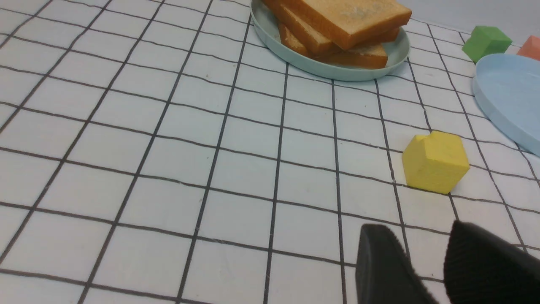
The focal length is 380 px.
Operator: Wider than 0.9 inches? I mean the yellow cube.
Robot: Yes
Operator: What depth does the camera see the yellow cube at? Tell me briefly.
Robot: It's 11.3 inches away.
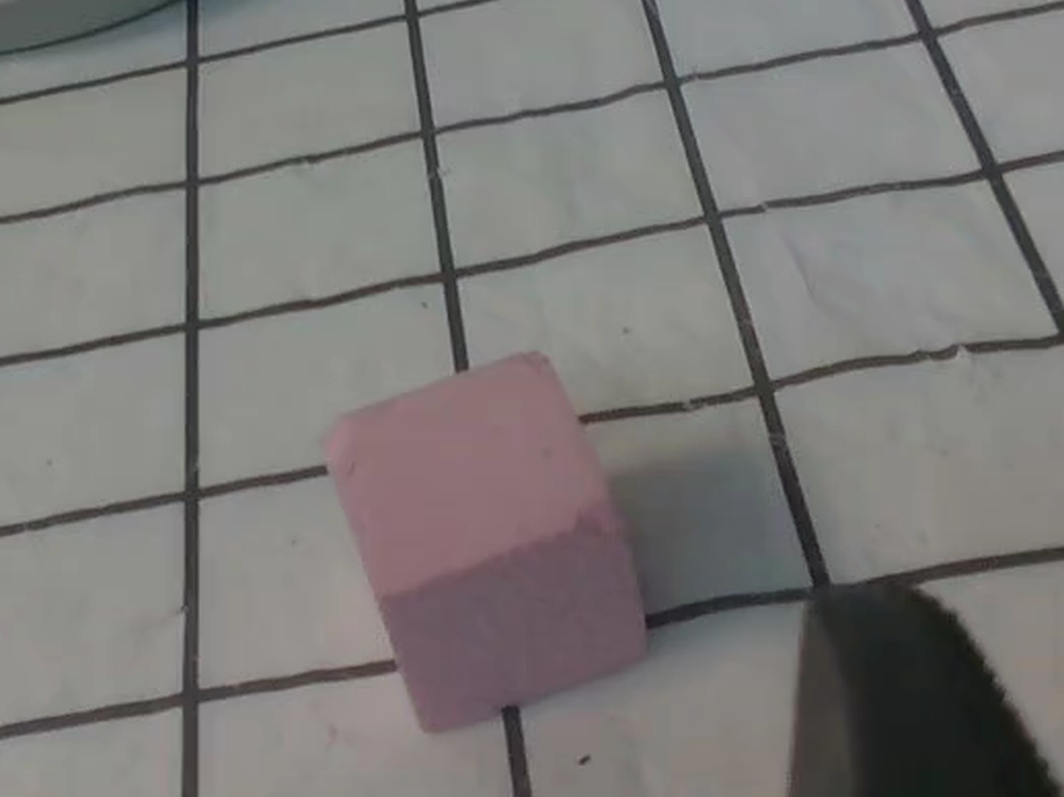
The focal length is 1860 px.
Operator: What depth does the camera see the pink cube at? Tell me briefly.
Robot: It's 9.8 inches away.
